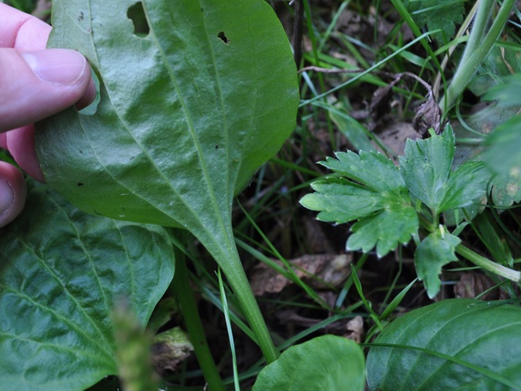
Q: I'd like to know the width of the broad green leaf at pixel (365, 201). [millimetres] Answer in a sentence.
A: The width of the broad green leaf at pixel (365, 201) is 30 mm.
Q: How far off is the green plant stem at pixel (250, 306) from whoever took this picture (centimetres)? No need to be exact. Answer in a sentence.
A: From where the picture was taken, the green plant stem at pixel (250, 306) is about 23 cm away.
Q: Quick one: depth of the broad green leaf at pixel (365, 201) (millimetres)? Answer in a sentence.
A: The camera sees the broad green leaf at pixel (365, 201) at a depth of 210 mm.
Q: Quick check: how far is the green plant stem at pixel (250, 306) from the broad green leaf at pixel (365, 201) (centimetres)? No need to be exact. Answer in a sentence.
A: The green plant stem at pixel (250, 306) and the broad green leaf at pixel (365, 201) sit about 5 cm from each other.
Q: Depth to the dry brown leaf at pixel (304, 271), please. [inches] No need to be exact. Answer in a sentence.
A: In camera coordinates, the dry brown leaf at pixel (304, 271) has a depth of 10 in.
